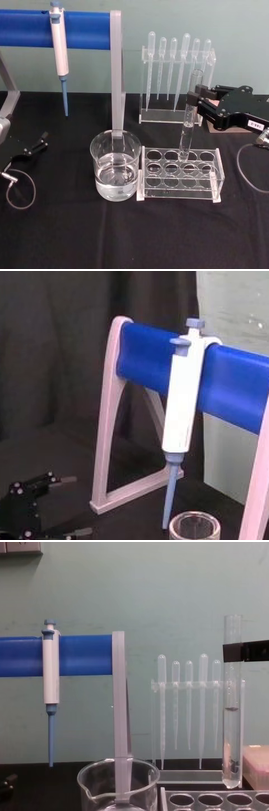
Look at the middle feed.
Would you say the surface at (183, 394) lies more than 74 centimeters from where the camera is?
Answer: No.
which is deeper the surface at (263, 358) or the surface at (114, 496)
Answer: I'd go with the surface at (114, 496).
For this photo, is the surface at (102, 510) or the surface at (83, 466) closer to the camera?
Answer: The surface at (102, 510), I think.
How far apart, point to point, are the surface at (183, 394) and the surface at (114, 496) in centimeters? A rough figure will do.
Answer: About 28 centimeters.
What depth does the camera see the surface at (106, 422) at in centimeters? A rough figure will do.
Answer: Looks like 62 centimeters.
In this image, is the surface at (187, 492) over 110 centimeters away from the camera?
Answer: No.
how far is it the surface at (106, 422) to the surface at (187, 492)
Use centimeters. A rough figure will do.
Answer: 18 centimeters or so.
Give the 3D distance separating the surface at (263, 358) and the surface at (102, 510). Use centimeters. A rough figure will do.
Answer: Around 36 centimeters.
